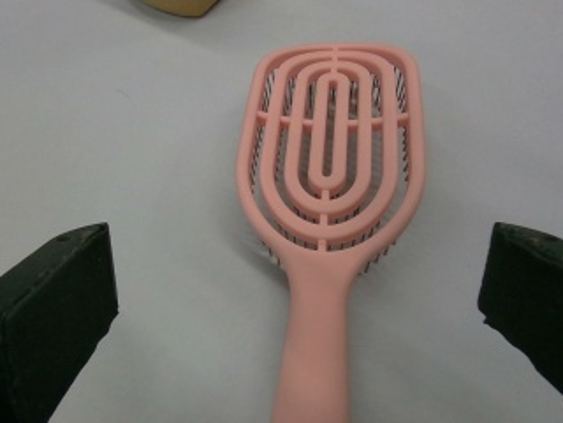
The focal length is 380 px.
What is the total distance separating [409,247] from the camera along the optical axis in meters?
0.168

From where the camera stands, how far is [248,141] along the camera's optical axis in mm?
156

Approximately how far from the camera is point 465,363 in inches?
5.71

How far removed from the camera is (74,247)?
7.5cm

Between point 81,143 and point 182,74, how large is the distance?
69 millimetres

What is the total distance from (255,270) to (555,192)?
140 mm

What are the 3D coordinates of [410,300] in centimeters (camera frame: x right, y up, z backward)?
(5.2, -3.6, -15.7)

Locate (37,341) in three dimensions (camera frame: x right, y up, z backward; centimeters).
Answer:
(-4.1, -2.2, -6.2)

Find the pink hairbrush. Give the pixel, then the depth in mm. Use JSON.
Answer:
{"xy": [329, 185], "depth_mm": 146}

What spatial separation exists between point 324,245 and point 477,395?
0.251 feet

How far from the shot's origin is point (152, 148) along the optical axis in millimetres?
197

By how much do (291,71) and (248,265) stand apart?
3.54 inches

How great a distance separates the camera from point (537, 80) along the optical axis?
212mm

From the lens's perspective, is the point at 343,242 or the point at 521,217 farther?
the point at 521,217

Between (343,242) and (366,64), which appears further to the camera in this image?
(366,64)

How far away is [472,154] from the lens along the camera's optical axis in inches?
7.47

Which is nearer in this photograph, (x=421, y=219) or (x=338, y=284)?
(x=338, y=284)

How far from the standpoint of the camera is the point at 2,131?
0.674ft
